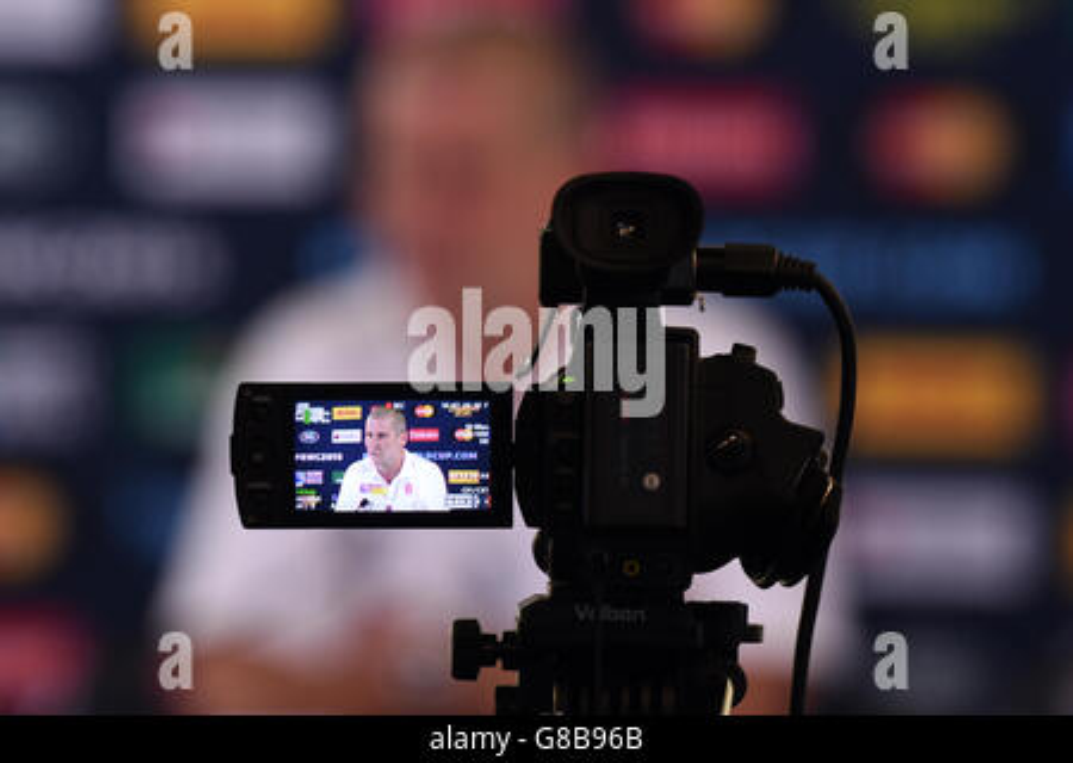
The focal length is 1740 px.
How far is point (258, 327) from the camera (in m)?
1.628
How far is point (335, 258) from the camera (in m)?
1.628
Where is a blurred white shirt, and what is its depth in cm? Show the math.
Pixel: (416, 566)
Opposite edges: (187, 509), (835, 542)
Size in the image = sqrt((835 - 187)^2 + (542 - 509)^2) = 649 px
Actual size ≈ 60.7 cm
Distance from the camera = focal length * actual size / size in the image = 1740 * 60.7 / 649 = 162.7 cm
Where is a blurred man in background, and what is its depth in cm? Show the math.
Pixel: (432, 242)
Opposite edges: (337, 709), (518, 27)
Size in the image = sqrt((518 - 337)^2 + (709 - 27)^2) = 706 px
Actual size ≈ 66.2 cm
Distance from the camera = focal length * actual size / size in the image = 1740 * 66.2 / 706 = 163.2 cm
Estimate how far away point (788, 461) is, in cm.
105.0
